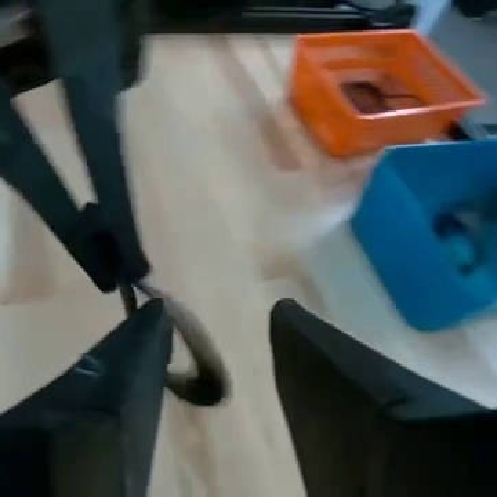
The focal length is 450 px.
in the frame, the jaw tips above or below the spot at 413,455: above
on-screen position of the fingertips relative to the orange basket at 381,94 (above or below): below
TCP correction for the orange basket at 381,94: 191 millimetres to the right / 39 millimetres up
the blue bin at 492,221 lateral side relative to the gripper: right
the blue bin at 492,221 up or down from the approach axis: down
